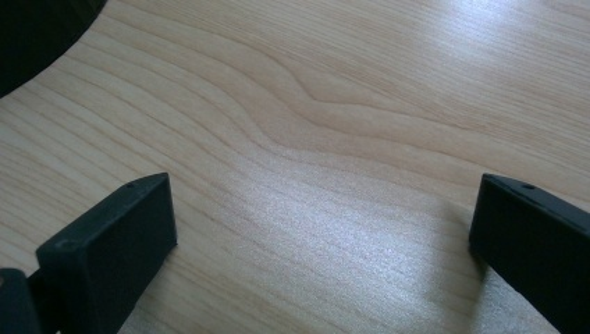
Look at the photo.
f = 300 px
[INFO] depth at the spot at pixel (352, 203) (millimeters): 105
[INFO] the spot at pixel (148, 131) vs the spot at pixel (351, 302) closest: spot at pixel (351, 302)
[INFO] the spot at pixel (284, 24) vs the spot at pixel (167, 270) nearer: spot at pixel (167, 270)
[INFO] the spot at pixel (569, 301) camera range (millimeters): 61
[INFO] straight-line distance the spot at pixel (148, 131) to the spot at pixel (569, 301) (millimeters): 132
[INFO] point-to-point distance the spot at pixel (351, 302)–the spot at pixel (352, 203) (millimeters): 32
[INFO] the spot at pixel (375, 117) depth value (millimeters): 120
